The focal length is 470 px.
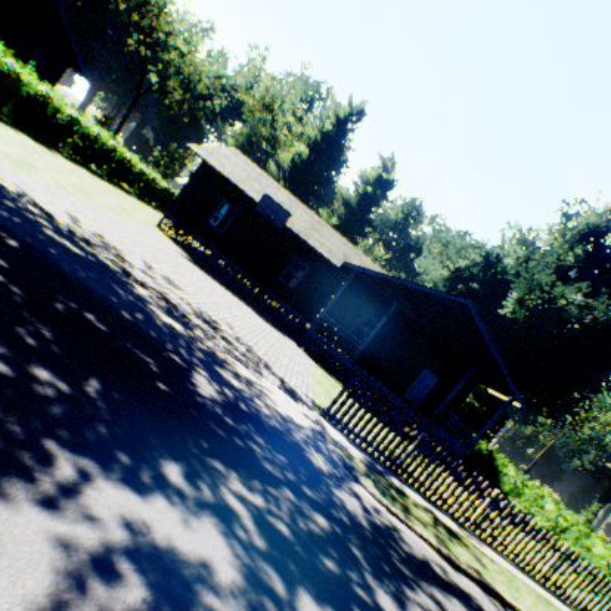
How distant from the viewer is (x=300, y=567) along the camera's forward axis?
4.43 meters

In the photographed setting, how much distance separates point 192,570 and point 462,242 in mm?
43840

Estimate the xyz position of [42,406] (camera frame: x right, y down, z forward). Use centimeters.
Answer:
(-228, 90, 417)

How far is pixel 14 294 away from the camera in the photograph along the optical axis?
6001mm

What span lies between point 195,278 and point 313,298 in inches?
375

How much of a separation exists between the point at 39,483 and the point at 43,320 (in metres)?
3.04

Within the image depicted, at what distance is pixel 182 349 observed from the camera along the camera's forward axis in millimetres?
8660

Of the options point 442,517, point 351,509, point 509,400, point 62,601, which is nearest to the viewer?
point 62,601

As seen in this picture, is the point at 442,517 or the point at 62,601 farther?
the point at 442,517

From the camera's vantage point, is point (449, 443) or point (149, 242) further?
point (449, 443)

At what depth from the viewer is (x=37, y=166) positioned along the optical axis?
1732 centimetres

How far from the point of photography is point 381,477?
9.77 meters

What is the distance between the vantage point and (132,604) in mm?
2780

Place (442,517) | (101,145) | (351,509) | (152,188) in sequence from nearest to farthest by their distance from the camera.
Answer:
1. (351,509)
2. (442,517)
3. (101,145)
4. (152,188)

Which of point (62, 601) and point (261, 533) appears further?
point (261, 533)

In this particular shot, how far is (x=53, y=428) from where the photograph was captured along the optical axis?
3.98m

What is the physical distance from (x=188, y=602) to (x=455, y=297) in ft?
67.5

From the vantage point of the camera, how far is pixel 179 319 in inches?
421

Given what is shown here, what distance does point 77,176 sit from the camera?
23049 millimetres

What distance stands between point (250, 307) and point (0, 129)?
1165 cm

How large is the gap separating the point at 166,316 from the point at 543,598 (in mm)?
10556

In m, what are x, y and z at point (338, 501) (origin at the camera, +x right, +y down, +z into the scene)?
(0.52, 3.02, 6.90)

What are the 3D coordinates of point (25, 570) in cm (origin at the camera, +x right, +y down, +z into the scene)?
(-157, 150, 256)
